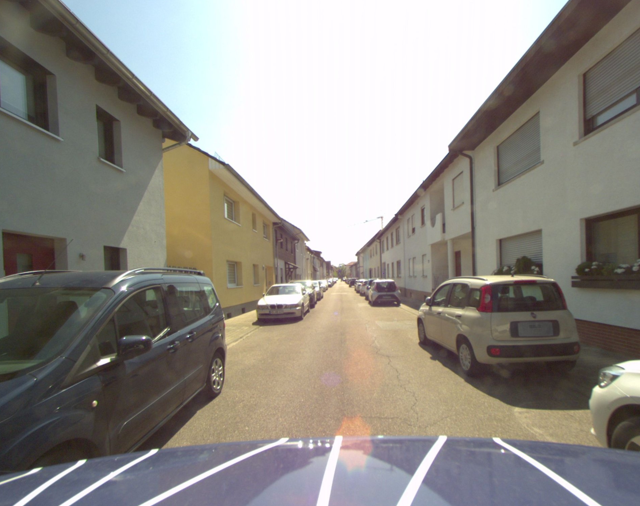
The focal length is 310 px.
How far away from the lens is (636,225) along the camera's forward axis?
206 inches

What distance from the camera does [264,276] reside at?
18718 millimetres

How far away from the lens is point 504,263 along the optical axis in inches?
354

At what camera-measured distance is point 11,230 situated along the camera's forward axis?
488 cm

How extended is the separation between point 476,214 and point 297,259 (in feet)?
81.6

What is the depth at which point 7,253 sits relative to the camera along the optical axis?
4987 mm

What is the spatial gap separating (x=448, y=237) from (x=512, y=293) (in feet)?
32.7

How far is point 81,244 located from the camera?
609 centimetres

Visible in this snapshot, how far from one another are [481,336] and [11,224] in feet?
23.1

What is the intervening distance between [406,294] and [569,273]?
1702 centimetres

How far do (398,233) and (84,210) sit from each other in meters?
23.2

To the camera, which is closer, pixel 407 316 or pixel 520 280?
pixel 520 280

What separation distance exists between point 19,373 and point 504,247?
10.5 meters

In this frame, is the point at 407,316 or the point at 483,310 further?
the point at 407,316

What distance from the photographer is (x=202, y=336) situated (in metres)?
3.96

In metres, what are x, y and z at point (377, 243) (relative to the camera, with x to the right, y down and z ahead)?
(7.49, -1.09, 39.35)

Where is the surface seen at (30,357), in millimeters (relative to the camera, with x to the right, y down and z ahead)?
(-2743, 1009, 3033)

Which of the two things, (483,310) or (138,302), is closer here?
(138,302)

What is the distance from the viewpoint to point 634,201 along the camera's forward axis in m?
4.79

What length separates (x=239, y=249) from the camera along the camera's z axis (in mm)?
14578

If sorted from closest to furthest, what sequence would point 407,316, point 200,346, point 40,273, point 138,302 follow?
point 138,302, point 200,346, point 40,273, point 407,316

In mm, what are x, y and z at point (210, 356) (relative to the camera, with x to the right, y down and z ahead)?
(-1413, 1361, 4010)

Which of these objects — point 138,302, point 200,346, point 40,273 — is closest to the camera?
point 138,302
